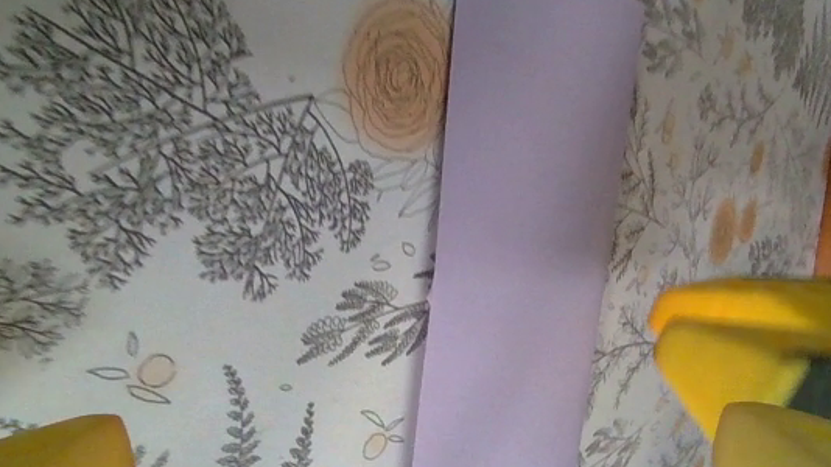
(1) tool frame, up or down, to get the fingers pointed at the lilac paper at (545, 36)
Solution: Up
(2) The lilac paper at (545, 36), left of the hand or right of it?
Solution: Right
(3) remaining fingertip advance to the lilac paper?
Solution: 13.2 centimetres
